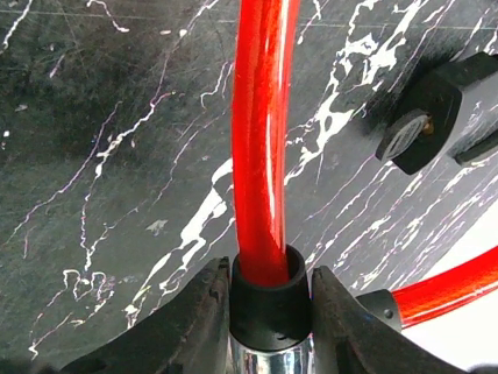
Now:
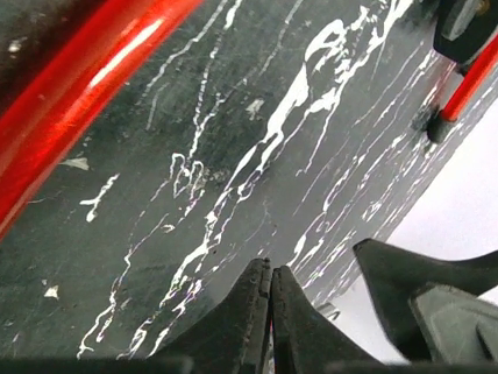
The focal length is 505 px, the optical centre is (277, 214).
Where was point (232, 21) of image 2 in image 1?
[101, 172]
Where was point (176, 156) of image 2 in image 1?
[68, 272]
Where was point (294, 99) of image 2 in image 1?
[210, 213]
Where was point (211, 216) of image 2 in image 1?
[130, 308]
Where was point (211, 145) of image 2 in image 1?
[110, 259]
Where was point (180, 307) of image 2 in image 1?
out of view
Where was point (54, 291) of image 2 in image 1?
out of view
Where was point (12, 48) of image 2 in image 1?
out of view
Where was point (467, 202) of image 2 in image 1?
hidden
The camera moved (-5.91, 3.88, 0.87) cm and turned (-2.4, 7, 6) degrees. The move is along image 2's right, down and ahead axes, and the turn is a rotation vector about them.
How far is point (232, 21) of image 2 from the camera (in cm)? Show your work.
Same point in image 1: (101, 172)
Lens distortion: small
With the camera's turn undone = (101, 172) rotated by (2.4, -7, -6) degrees = (23, 171)
Disparity in x = 23 - 232 = -209 px
Pixels from centre = 23 - 277 = -254 px
Depth = (focal length * move right - pixels from centre * move ahead) / disparity = (505 * (-5.91) - (-254) * 0.87) / (-209) = (-2984.55 - (-220.98)) / (-209) = -2763.57 / (-209) = 13.2 cm
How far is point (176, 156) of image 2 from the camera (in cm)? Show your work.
Same point in image 1: (68, 272)
Lens distortion: small
With the camera's turn undone = (68, 272) rotated by (2.4, -7, -6) degrees = (0, 280)
Disparity in x = 0 - 176 = -176 px
Pixels from centre = 0 - 277 = -277 px
Depth = (focal length * move right - pixels from centre * move ahead) / disparity = (505 * (-5.91) - (-277) * 0.87) / (-176) = (-2984.55 - (-240.99)) / (-176) = -2743.56 / (-176) = 15.6 cm
